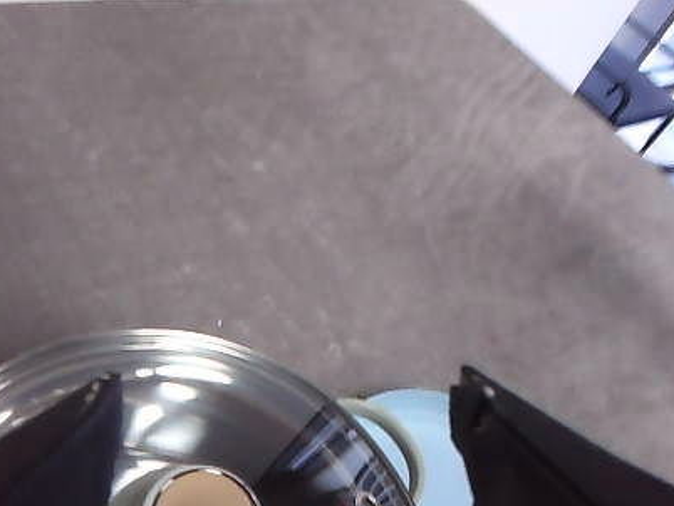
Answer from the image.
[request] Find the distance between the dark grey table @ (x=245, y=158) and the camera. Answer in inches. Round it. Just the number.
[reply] 29
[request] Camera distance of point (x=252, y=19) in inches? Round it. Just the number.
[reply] 36
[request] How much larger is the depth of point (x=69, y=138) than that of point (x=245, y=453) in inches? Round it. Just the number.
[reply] 10
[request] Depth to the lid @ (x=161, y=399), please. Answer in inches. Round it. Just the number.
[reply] 15
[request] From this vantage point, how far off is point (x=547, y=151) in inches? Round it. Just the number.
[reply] 38
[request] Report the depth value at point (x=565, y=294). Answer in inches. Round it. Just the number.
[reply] 30
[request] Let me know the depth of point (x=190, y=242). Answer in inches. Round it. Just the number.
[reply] 25
